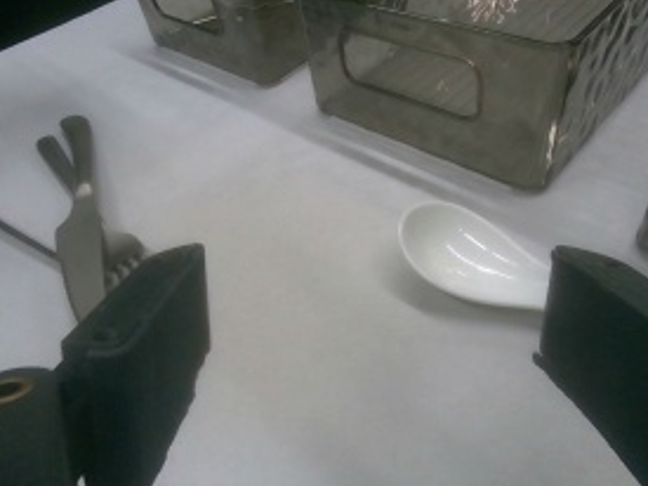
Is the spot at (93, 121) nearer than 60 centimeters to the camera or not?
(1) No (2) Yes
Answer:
(2) Yes
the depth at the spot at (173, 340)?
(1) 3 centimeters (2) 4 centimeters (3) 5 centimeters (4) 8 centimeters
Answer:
(4) 8 centimeters
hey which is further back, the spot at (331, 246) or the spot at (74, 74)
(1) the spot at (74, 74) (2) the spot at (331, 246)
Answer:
(1) the spot at (74, 74)
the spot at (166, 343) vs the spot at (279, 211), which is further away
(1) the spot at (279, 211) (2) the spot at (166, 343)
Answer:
(1) the spot at (279, 211)
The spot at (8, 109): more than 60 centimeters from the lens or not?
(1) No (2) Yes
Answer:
(1) No
